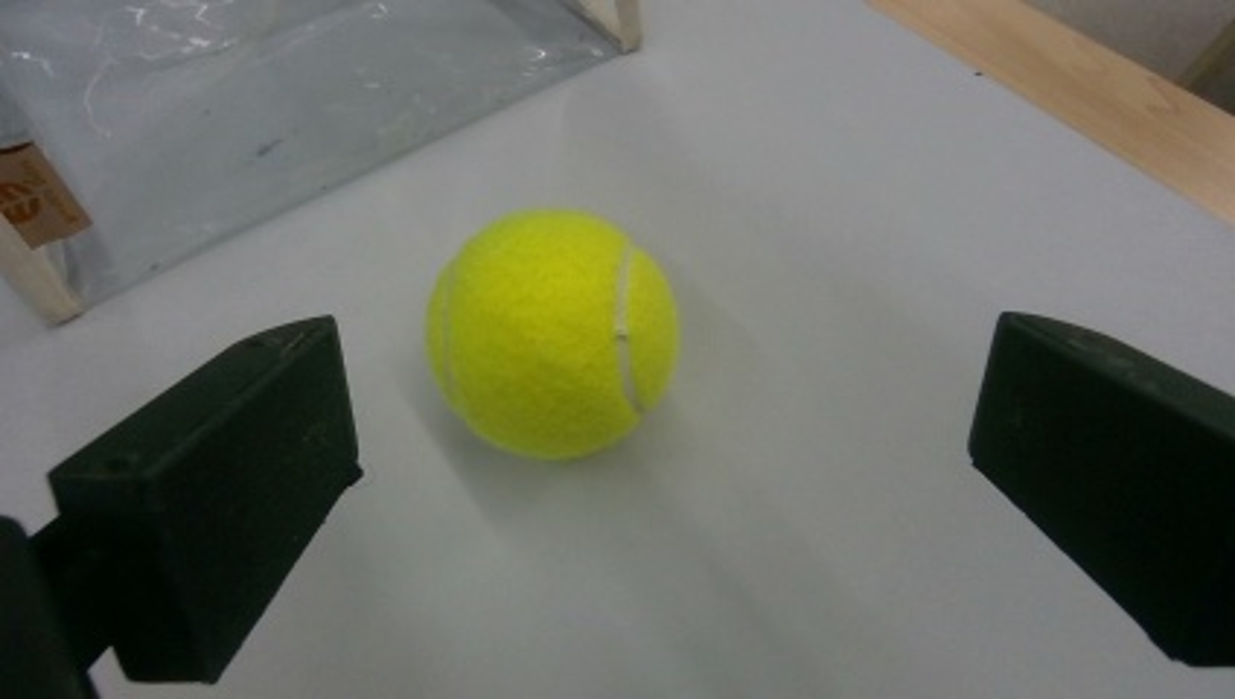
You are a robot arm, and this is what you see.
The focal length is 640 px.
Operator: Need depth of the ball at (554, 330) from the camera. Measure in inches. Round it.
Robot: 6 in
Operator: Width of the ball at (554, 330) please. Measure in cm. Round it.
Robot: 6 cm
